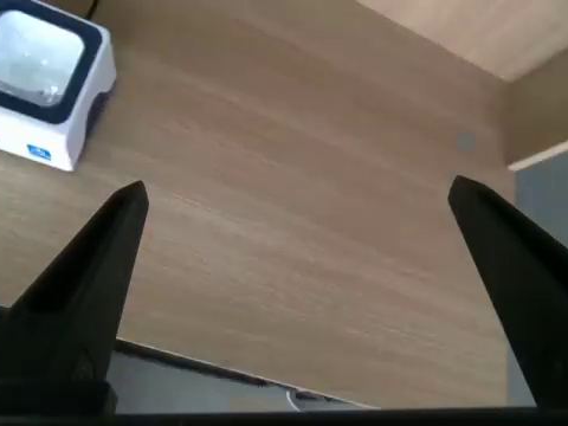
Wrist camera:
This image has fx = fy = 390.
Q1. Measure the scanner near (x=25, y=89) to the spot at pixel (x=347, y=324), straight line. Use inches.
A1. 14 in.

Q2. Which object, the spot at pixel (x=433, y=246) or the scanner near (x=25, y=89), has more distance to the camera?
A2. The spot at pixel (x=433, y=246).

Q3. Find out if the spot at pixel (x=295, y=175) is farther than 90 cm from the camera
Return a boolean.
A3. False

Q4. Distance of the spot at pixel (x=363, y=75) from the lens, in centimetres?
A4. 48 cm.

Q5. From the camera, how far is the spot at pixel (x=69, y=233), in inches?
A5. 12 in.

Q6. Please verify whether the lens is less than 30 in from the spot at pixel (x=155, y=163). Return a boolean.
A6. True

